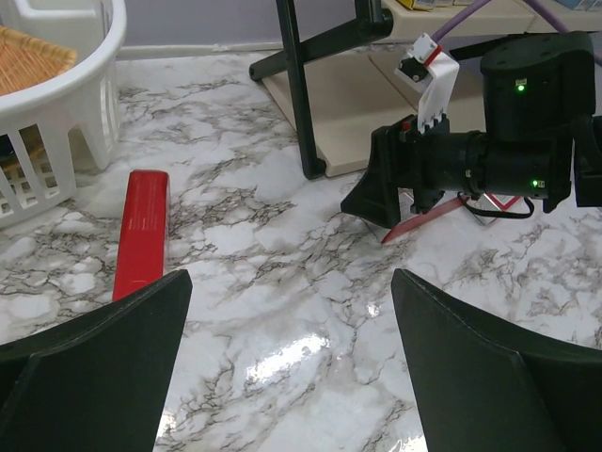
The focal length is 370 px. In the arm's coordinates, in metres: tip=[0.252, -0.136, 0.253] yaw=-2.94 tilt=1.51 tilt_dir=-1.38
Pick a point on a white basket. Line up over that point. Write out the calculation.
White basket: at (78, 99)
Where the gripper would land: (230, 399)
Error right in the image: about -0.168 m
Error up in the image: about 0.205 m
Image right, in the arm's axes = (cos(yaw), sin(yaw)) = (cos(-2.94), sin(-2.94)) = (-0.980, -0.200)
Image up, in the arm's axes = (-sin(yaw), cos(yaw)) = (0.200, -0.980)
Move = error right * image right + error up * image up = -0.168 * (-0.980, -0.200) + 0.205 * (0.200, -0.980) = (0.206, -0.167) m
Goal = tip + move = (0.252, -0.136) + (0.206, -0.167) = (0.458, -0.303) m
Distance to move = sqrt(0.206^2 + (-0.167)^2) = 0.265 m
Already lined up (within 0.02 m)? 0.265 >= 0.02, so no
